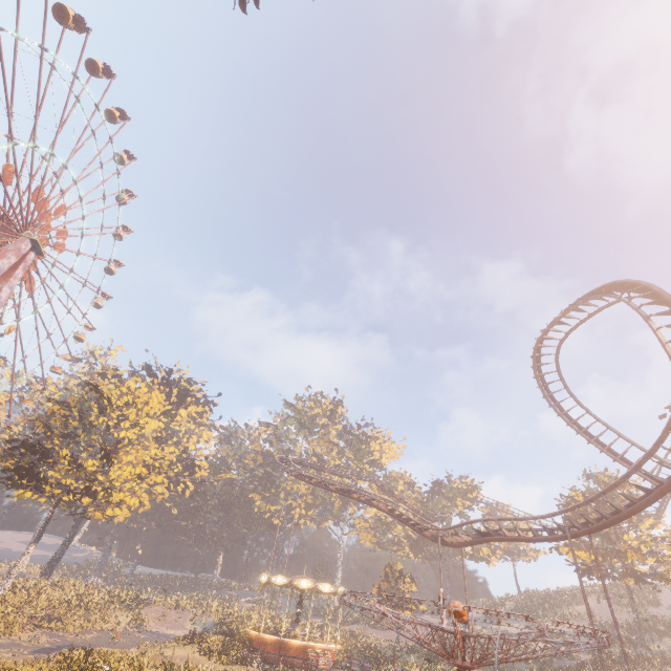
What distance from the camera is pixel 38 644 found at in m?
20.6

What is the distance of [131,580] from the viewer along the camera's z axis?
60812 mm

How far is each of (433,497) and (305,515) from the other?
2982 centimetres

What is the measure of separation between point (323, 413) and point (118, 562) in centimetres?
5992

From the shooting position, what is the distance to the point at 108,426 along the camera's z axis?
33344 millimetres

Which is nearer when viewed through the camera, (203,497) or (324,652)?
(324,652)

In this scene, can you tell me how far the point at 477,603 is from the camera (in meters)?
59.4

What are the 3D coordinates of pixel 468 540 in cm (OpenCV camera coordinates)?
(981, 1516, 2481)

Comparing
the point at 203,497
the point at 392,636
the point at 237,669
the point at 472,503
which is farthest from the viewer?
the point at 203,497

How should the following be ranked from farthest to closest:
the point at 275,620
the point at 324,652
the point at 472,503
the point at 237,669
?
the point at 472,503 > the point at 275,620 > the point at 324,652 > the point at 237,669

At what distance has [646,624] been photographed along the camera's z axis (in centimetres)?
3834

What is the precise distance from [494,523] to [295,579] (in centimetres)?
5262

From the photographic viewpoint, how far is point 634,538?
1439 inches

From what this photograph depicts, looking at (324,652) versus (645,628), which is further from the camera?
(645,628)

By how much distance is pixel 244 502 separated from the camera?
7769 cm

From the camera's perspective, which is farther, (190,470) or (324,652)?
(190,470)

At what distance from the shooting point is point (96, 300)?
2010 inches

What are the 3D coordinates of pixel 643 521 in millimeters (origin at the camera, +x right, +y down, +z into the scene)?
(33133, 20038, 36125)

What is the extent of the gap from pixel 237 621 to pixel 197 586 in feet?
137

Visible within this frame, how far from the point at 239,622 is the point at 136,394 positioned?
26165 millimetres

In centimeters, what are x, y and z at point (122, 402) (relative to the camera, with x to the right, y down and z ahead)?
(-2051, 640, 3225)

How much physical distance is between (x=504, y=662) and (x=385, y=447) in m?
59.1

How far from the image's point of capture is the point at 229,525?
6272 centimetres
